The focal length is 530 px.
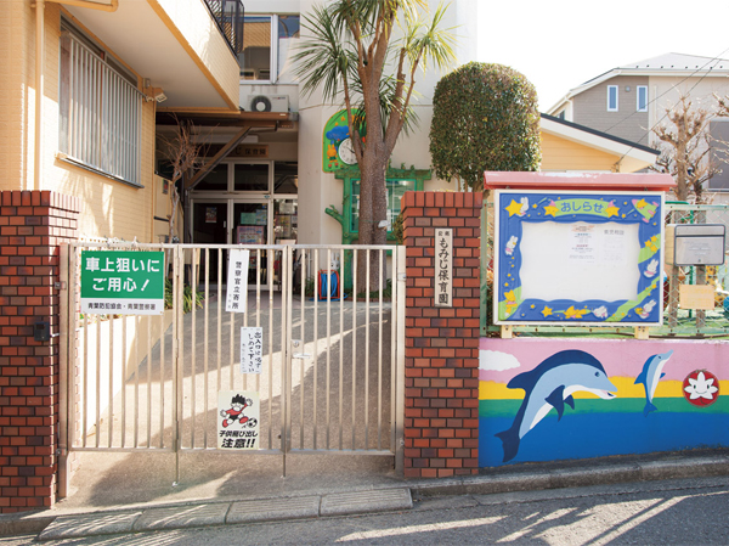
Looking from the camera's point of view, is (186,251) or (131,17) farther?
(186,251)

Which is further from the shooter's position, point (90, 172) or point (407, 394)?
point (90, 172)

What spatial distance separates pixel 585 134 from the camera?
1184cm

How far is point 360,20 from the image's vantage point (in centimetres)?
820

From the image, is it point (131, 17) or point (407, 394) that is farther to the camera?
point (131, 17)

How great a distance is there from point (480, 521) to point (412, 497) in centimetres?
56

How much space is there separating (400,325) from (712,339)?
2.63m

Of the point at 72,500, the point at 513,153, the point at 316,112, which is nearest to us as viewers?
the point at 72,500

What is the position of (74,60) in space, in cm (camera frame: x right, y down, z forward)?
(-374, -275, 679)

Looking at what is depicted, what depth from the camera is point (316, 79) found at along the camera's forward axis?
8.92 metres

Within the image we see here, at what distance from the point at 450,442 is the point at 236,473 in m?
1.77

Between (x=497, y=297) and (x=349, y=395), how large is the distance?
76.7 inches

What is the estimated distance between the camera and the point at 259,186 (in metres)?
13.5

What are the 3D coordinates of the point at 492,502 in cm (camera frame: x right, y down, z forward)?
(93, 166, 380)

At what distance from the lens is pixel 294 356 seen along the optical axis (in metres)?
4.16

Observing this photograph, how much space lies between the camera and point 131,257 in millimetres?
4137

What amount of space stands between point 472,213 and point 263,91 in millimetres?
9926

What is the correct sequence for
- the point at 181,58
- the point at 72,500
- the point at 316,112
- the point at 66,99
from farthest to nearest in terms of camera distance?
the point at 316,112
the point at 181,58
the point at 66,99
the point at 72,500

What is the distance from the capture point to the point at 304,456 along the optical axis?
447 centimetres

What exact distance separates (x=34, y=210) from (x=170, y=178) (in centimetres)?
785

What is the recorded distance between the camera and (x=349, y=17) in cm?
835

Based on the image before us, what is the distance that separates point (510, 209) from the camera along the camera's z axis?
164 inches

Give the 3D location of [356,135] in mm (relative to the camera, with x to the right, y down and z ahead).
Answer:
(-146, -2541, 9727)
